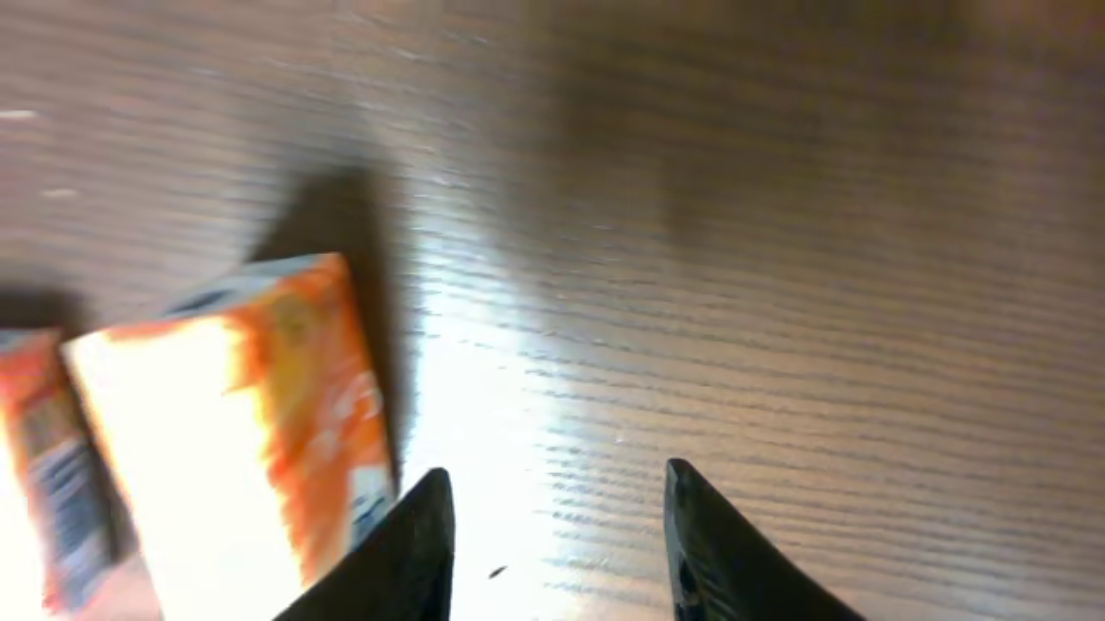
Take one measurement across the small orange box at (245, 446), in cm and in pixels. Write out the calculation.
Physical size: about 5.7 cm
Opposite edges: (121, 494), (380, 395)
Apparent size = sqrt((380 - 121)^2 + (494 - 395)^2) = 277 px
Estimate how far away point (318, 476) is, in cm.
10.9
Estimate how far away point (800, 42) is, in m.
0.121
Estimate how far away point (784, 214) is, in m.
0.132
